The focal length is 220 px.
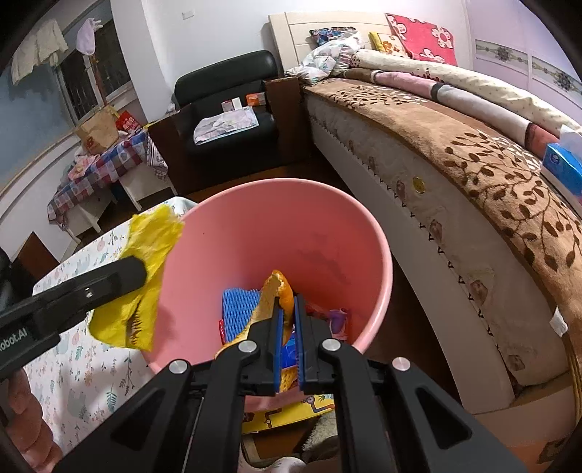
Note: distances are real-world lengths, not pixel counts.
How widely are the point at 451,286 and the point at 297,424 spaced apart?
1.567 ft

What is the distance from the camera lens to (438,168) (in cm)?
31.4

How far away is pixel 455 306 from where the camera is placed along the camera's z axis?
0.357 metres

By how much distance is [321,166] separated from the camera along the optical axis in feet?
4.012

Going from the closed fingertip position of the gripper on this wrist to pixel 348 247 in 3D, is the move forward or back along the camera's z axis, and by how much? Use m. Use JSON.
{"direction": "forward", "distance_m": 0.096}

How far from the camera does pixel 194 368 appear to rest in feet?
0.226

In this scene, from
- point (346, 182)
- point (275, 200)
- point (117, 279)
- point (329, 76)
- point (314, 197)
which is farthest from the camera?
point (329, 76)

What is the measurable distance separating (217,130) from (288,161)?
1.513ft

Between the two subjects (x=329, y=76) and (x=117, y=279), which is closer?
(x=117, y=279)

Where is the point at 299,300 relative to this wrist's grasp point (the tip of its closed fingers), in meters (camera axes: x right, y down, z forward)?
(0.004, -0.010, -0.021)

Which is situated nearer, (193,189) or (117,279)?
(117,279)

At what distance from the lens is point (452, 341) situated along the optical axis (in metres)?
0.373

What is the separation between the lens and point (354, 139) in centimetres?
66.8

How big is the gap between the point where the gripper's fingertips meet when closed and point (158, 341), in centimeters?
12.3

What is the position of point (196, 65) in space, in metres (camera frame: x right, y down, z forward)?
(-0.737, -1.455, 1.232)

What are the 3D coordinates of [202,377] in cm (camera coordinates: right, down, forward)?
(-3.1, 4.6, 6.6)

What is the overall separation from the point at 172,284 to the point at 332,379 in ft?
0.671

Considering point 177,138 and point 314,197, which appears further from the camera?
point 177,138

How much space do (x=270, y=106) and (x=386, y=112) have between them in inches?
32.66

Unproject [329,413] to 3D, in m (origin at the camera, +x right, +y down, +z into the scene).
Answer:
(0.093, 0.385, 0.409)

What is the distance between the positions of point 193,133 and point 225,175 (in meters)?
0.331

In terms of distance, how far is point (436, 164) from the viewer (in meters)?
0.313

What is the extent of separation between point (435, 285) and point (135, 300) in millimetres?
538

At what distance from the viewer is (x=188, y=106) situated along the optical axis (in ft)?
3.916

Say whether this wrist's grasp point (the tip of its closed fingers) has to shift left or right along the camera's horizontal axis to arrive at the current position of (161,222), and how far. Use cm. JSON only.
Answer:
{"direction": "left", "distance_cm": 7.4}

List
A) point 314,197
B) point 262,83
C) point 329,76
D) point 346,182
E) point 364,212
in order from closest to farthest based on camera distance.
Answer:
1. point 364,212
2. point 314,197
3. point 346,182
4. point 329,76
5. point 262,83

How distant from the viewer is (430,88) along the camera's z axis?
0.458m
